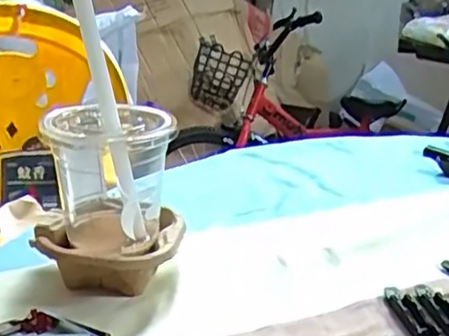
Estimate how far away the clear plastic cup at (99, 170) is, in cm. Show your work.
Endpoints: (122, 104), (122, 255)
Real size ≈ 11.3 cm
Size in pixels = 255 - 104 = 151 px
Focal length ≈ 640 px
Distance = focal length · real size / size in pixels = 640 · 11.3 / 151 = 47.9 cm
